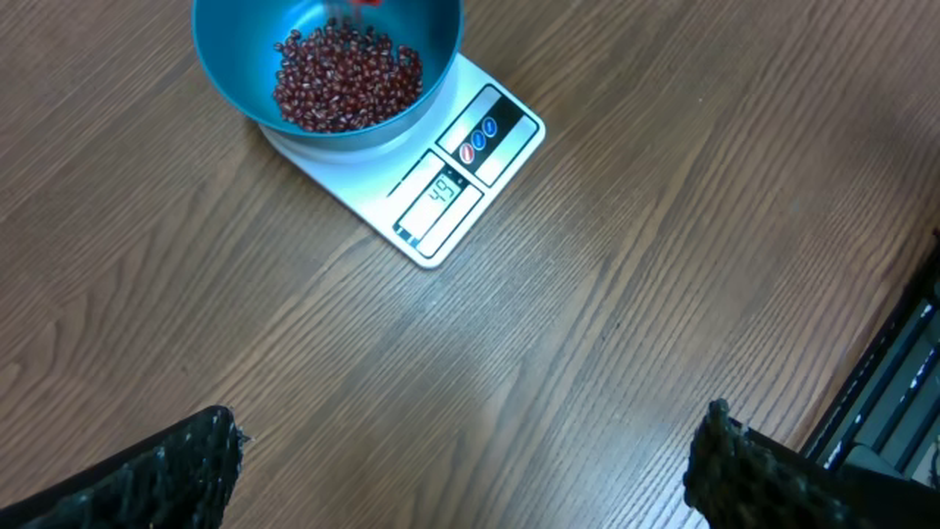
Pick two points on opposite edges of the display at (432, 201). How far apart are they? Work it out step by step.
Physical span ≈ 5.1 cm
Opposite edges: (408, 231), (451, 180)
Span in pixels = √((451 − 408)² + (231 − 180)²) = 67 px
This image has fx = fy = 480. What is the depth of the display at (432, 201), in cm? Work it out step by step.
Distance = focal length × physical span ÷ span in pixels = 480 × 5.1 ÷ 67 = 36.5 cm
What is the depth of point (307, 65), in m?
0.342
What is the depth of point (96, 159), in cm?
37.3
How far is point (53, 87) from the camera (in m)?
0.382
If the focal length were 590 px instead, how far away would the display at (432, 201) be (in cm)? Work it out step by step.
Distance = focal length × physical span ÷ span in pixels = 590 × 5.1 ÷ 67 = 44.9 cm
